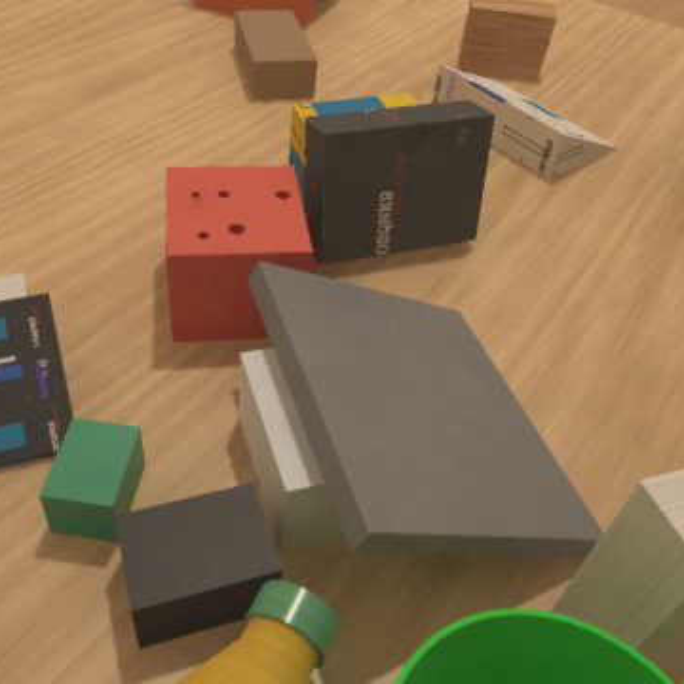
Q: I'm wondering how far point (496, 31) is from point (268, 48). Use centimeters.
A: 19 centimeters.
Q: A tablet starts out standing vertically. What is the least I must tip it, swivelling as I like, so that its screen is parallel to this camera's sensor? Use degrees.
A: 45°.
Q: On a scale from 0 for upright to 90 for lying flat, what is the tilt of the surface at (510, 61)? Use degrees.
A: 0°.
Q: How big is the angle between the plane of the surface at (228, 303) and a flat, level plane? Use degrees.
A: 90°.
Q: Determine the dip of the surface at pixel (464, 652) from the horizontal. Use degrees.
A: 89°.
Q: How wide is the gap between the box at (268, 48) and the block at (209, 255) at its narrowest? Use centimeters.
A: 18 centimeters.
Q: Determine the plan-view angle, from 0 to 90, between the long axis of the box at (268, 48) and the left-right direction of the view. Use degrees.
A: 76°.
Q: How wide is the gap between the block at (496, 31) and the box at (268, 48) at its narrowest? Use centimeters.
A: 14 centimeters.
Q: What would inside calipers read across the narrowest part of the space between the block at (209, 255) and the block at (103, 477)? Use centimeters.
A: 8 centimeters.
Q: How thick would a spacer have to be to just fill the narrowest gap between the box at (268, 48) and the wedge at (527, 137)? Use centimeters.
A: 9 centimeters.
